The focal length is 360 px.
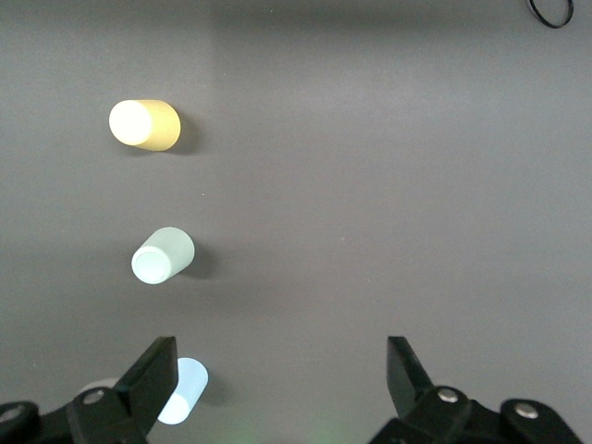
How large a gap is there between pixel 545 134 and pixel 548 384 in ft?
1.478

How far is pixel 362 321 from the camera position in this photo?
2.021 ft

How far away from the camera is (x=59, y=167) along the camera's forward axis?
0.551m

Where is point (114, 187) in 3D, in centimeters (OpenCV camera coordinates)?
(-29.0, -5.7, 56.0)

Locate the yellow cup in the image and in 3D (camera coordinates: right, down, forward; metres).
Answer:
(146, 125), at (-0.196, -0.127, 0.460)

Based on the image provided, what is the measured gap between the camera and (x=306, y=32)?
51.4cm

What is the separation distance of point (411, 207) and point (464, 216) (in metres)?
0.090

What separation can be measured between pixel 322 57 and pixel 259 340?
0.469 m

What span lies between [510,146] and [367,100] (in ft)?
0.774

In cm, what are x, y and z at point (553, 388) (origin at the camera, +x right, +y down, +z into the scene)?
(46.8, 30.2, 65.1)

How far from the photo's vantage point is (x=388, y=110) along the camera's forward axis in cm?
53.9

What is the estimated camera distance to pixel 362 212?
22.58 inches

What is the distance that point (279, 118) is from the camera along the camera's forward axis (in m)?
0.540

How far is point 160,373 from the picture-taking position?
0.136 m

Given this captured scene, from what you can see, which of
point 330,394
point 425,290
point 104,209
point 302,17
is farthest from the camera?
point 330,394

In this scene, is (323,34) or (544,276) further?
(544,276)

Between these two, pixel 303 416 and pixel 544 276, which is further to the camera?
pixel 303 416

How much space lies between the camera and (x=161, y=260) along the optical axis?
1.605ft
